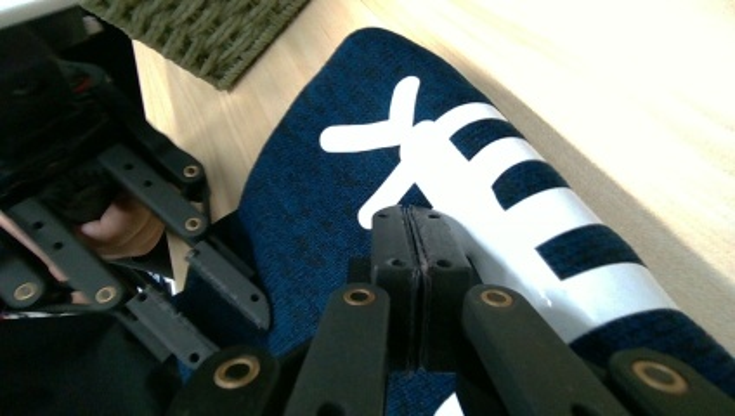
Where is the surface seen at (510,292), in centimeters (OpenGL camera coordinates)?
(2.6, -1.5, -6.9)

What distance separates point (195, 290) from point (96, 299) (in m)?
0.039

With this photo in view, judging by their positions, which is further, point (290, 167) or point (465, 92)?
point (290, 167)

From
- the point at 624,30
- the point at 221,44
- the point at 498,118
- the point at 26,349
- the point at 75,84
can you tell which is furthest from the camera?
the point at 26,349

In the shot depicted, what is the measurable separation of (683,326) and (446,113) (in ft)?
0.234

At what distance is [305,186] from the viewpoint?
0.507 feet

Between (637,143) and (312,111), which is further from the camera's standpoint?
(312,111)

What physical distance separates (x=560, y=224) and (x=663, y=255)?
0.044m

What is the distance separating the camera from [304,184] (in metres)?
0.155

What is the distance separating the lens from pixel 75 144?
13.6cm

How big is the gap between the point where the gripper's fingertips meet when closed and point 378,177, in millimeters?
22

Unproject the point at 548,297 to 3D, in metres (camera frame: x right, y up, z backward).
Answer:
(0.037, -0.018, -0.077)

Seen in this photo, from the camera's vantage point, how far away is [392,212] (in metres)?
0.099

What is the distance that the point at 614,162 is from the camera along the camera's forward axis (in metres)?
0.114

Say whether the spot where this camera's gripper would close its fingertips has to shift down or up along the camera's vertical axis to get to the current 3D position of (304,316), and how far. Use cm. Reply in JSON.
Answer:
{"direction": "down", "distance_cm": 2.9}

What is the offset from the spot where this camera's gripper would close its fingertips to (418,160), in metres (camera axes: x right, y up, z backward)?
(0.007, 0.021, -0.002)

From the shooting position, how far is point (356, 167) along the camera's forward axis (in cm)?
14.3

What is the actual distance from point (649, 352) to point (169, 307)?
0.133m

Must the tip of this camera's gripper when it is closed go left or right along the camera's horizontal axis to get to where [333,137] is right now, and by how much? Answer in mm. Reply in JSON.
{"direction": "left", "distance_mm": 22}

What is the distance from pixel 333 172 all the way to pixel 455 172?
0.203 feet

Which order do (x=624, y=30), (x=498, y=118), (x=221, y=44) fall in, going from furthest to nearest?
1. (x=221, y=44)
2. (x=624, y=30)
3. (x=498, y=118)

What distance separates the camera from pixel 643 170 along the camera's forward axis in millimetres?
109

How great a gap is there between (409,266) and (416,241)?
0.012m

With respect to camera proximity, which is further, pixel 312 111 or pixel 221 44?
pixel 221 44

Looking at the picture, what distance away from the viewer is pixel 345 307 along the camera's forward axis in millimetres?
65

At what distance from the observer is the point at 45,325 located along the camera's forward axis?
1.052 feet

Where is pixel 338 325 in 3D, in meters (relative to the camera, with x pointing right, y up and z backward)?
(-0.005, -0.019, -0.061)
